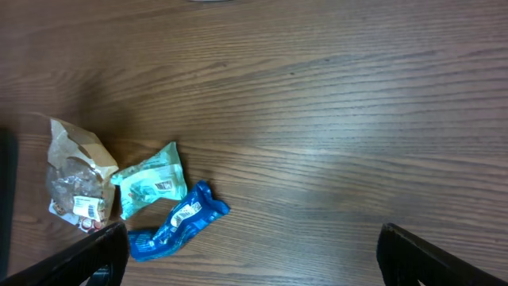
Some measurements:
Scanning the photo bottom row first and moving up, which gets encountered earlier, the teal packet at (151, 181) or the blue wrapper?

The blue wrapper.

Someone who gets it right says the blue wrapper is on which side of the gripper in the camera view, left or right?

Left.

